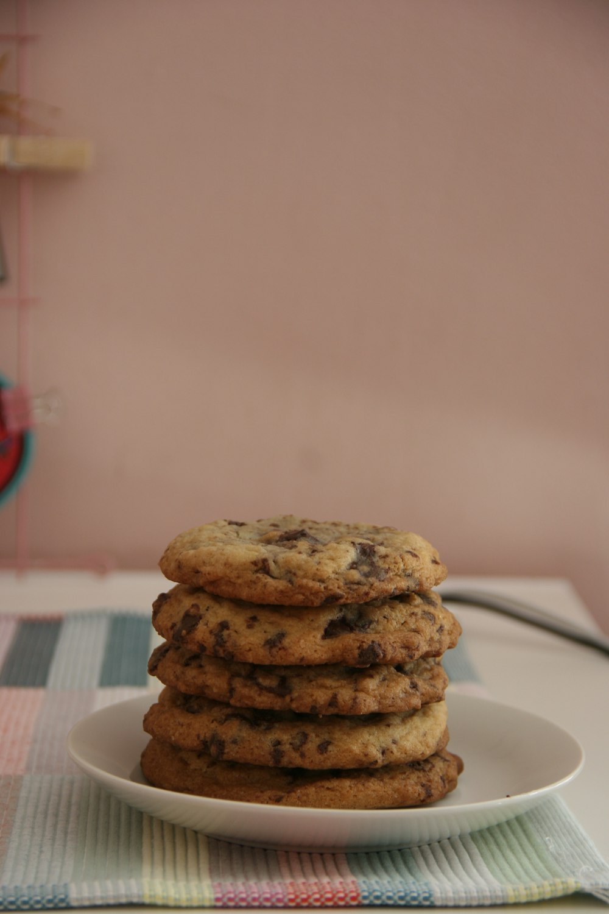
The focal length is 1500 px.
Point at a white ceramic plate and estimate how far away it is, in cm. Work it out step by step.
Pixel: (477, 800)
Opposite edges: (97, 782), (579, 771)
Span in pixels = √((579 − 97)² + (782 − 771)²) = 482 px
Real span ≈ 15.9 cm
Distance = focal length × real span / span in pixels = 1500 × 15.9 / 482 = 49.5 cm
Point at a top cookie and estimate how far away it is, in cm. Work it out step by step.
Pixel: (301, 561)
Opposite edges: (162, 559), (444, 566)
Span in pixels = √((444 − 162)² + (566 − 559)²) = 282 px
Real span ≈ 9.2 cm
Distance = focal length × real span / span in pixels = 1500 × 9.2 / 282 = 48.9 cm
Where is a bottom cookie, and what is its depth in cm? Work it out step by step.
Pixel: (301, 780)
Opposite edges: (142, 769), (454, 786)
Span in pixels = √((454 − 142)² + (786 − 769)²) = 312 px
Real span ≈ 10.0 cm
Distance = focal length × real span / span in pixels = 1500 × 10.0 / 312 = 48.1 cm
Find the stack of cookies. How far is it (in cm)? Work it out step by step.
Pixel: (301, 666)
Opposite edges: (155, 628), (446, 705)
Span in pixels = √((446 − 155)² + (705 − 628)²) = 301 px
Real span ≈ 9.6 cm
Distance = focal length × real span / span in pixels = 1500 × 9.6 / 301 = 47.8 cm
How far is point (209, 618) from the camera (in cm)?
48.3
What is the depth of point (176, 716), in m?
0.491
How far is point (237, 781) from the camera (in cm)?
48.1
